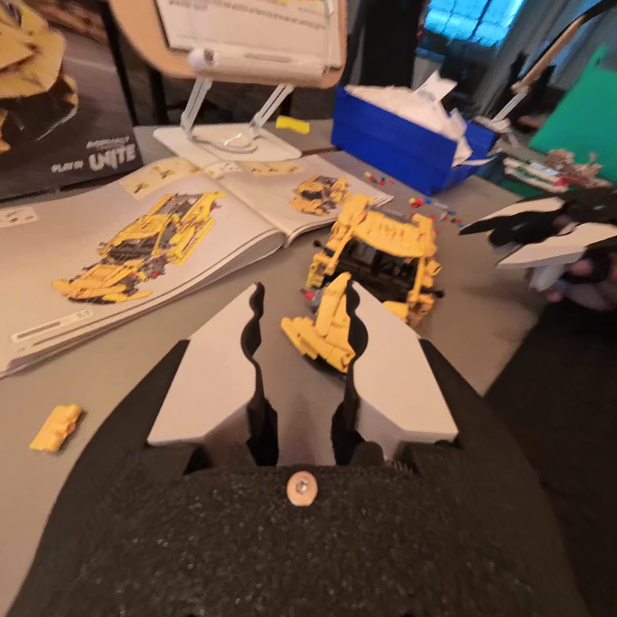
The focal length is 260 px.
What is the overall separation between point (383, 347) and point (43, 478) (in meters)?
0.19

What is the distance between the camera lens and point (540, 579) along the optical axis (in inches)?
1.65

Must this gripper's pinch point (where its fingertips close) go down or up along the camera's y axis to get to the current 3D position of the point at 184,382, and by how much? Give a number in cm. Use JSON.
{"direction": "down", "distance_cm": 3.6}

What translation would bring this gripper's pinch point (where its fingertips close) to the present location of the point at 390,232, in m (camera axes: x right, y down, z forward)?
(0.081, -0.060, 0.103)

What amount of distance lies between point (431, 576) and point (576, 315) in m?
0.41

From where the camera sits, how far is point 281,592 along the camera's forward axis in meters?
0.04

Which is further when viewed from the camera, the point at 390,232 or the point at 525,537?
the point at 390,232

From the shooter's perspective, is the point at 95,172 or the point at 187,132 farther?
the point at 187,132

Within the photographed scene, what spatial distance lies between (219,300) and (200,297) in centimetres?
1.7

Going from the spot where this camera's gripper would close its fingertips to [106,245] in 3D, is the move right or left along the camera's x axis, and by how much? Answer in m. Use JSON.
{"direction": "left", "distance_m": 0.196}

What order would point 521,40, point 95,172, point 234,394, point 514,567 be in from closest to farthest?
point 514,567, point 234,394, point 95,172, point 521,40

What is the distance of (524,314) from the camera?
32.6 cm

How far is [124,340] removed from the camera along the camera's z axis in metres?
0.20

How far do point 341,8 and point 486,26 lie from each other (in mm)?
7074

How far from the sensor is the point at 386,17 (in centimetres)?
106.9

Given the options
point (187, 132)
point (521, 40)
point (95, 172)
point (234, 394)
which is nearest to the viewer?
point (234, 394)

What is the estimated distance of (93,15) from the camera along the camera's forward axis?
25.0cm

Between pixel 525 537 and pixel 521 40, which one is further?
pixel 521 40

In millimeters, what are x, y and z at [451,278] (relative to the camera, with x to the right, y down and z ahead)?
(191, -40, 345)

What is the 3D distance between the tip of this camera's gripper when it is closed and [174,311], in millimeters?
139

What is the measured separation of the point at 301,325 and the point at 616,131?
55.90 inches

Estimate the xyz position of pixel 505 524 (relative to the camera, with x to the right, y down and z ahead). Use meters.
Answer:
(0.037, 0.040, 0.048)

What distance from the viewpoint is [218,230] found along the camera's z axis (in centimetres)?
27.4

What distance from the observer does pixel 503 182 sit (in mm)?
682

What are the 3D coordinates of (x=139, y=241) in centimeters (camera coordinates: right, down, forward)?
(-17.1, -6.8, 26.2)

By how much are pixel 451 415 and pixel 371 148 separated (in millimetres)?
596

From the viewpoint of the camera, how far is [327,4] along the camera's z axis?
37.8 cm
